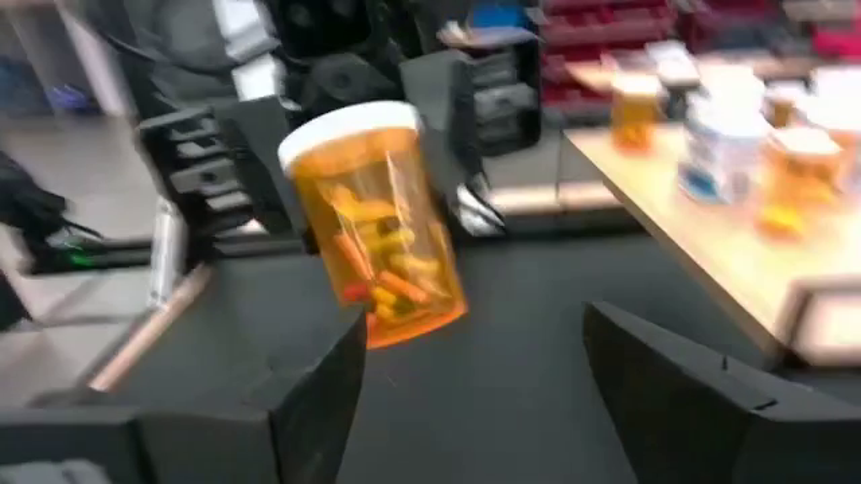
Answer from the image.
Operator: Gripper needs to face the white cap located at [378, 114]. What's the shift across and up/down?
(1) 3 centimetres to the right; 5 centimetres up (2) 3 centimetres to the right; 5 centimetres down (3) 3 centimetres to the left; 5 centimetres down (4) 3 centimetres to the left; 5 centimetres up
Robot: (4)
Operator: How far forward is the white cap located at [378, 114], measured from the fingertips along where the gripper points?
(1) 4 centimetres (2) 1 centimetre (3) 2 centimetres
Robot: (1)
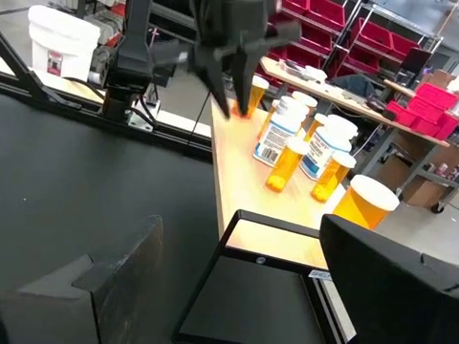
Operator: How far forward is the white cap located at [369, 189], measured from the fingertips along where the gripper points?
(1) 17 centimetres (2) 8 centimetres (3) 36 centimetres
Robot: (1)
